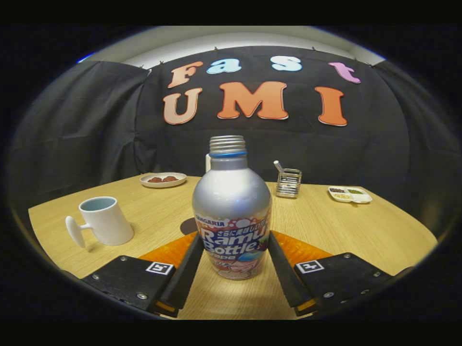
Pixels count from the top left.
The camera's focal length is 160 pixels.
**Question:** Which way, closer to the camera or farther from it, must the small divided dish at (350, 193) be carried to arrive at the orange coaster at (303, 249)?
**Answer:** closer

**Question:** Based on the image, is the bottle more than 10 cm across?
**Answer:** nope

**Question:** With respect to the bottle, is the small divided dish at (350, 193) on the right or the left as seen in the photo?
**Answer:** right

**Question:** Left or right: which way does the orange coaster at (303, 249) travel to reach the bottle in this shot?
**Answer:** left

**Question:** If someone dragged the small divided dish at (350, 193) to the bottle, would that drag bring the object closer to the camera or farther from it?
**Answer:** closer

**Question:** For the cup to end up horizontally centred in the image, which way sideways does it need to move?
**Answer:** right

